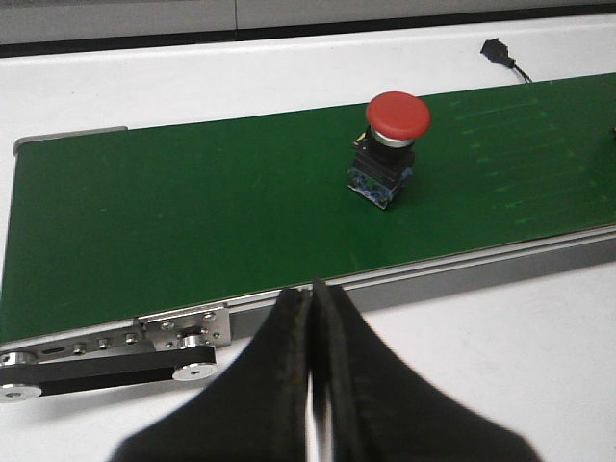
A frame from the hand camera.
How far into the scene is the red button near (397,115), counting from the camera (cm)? Roughly 27.2 cm
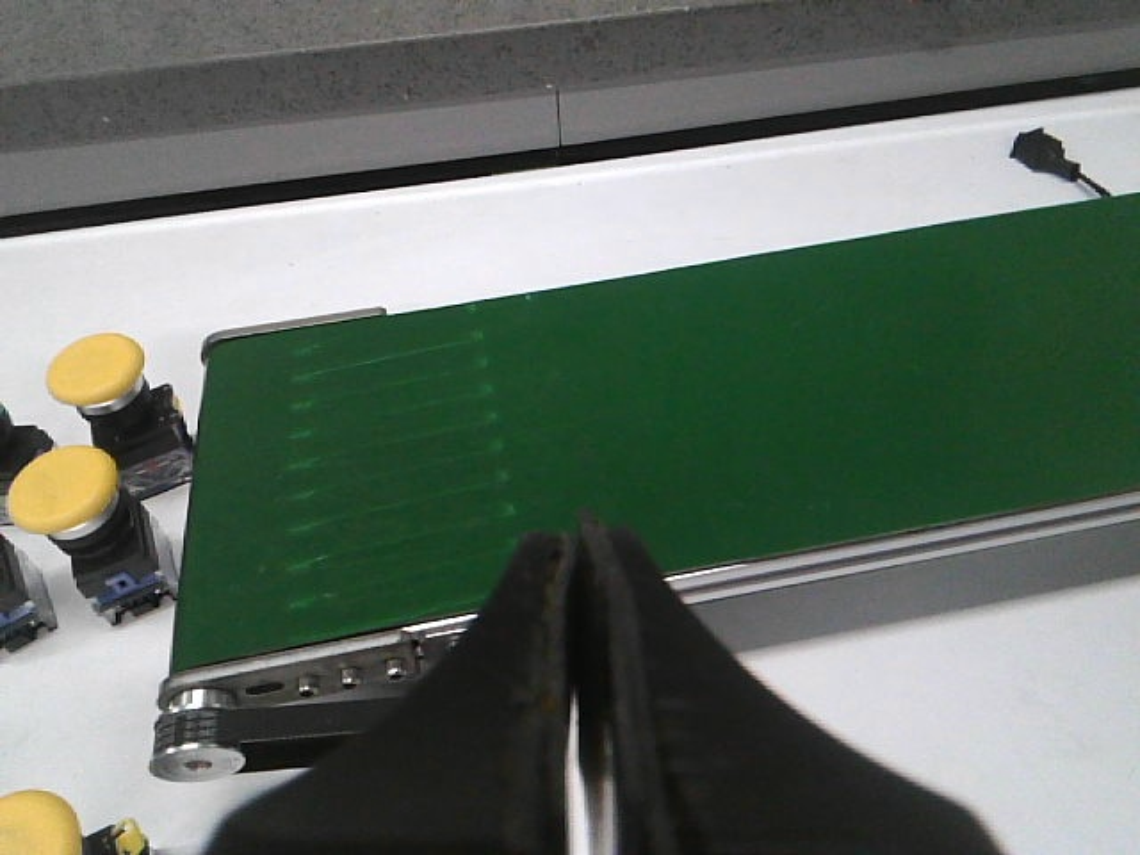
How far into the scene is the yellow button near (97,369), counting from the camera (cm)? Roughly 36.2 cm
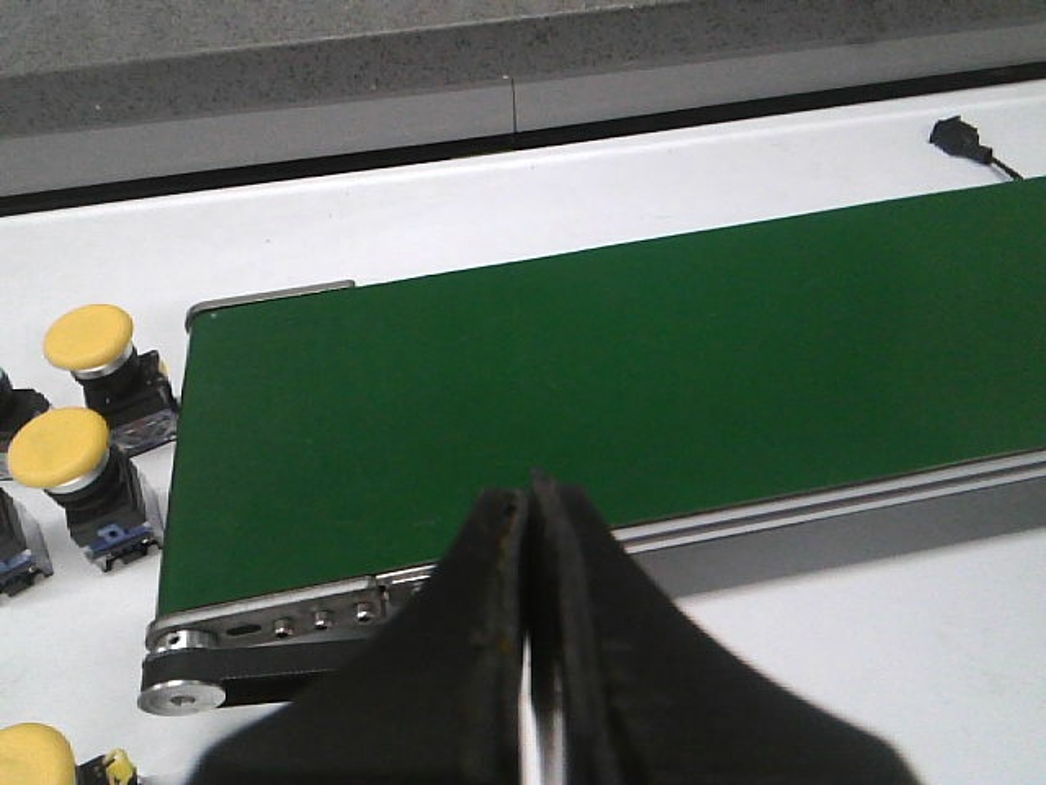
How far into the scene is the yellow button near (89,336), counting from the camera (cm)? Roughly 36.1 cm
